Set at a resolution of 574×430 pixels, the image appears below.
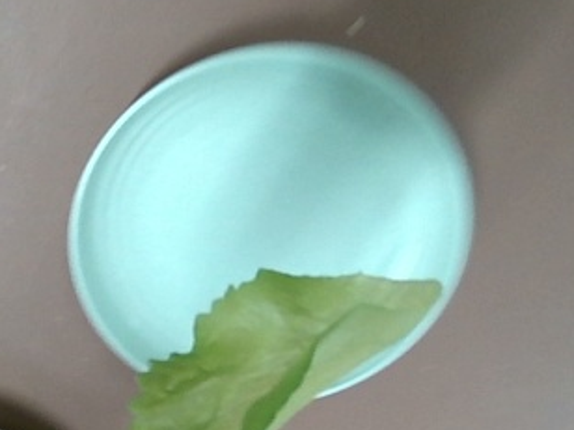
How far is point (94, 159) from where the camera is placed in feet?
1.080

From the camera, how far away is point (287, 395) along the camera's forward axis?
0.143 m

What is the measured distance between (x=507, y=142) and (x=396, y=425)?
0.190 meters

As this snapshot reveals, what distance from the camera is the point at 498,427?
0.469 m

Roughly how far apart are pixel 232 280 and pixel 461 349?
0.149 metres

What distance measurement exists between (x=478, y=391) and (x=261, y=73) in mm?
247

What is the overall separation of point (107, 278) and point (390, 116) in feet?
0.532

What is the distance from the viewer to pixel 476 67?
0.366m

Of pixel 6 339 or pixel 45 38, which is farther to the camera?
pixel 6 339

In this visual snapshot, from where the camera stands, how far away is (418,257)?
1.286 feet

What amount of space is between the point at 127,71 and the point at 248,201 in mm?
87

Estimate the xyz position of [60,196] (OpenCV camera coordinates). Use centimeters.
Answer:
(-11.6, -1.0, 36.3)

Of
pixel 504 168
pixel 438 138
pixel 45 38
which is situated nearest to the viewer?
pixel 45 38

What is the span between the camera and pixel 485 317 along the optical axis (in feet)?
1.413

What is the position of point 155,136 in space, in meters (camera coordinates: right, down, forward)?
(-0.063, -0.037, 0.345)

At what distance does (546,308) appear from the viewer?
432 mm

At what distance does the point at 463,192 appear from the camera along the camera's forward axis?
1.195ft

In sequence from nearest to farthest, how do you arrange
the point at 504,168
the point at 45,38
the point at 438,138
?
the point at 45,38 < the point at 438,138 < the point at 504,168

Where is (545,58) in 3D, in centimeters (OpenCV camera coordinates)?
(12.2, -7.4, 36.9)

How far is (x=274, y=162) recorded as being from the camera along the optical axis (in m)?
0.365

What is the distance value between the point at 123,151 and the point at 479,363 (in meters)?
0.251

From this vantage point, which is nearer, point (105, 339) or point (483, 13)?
point (483, 13)
